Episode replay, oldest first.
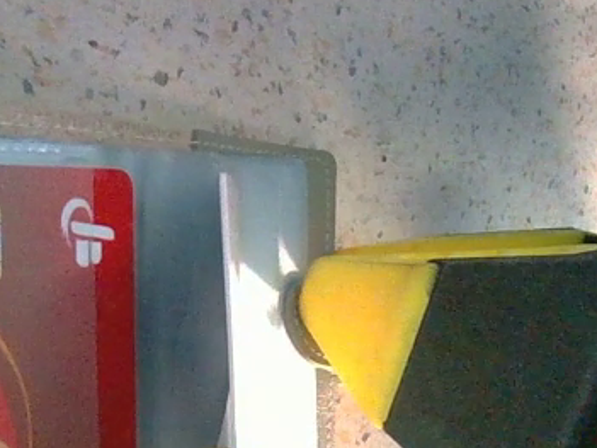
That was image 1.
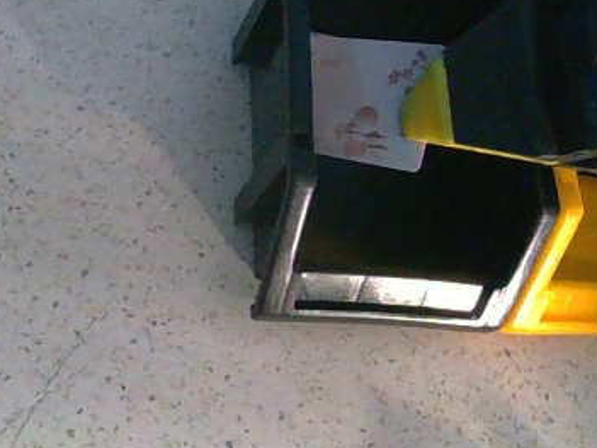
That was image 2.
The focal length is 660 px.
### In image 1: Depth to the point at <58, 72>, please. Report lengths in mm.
approximately 129mm

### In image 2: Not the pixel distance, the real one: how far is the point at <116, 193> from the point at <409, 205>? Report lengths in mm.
approximately 151mm

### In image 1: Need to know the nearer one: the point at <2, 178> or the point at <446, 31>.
the point at <2, 178>

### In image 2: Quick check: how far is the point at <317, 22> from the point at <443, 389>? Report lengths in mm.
approximately 200mm

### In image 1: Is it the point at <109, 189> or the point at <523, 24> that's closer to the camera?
the point at <109, 189>

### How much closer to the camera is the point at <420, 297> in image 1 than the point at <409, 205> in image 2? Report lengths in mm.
223mm

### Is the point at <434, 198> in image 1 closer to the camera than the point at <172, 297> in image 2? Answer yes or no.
yes

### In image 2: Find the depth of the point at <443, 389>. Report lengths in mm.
approximately 328mm

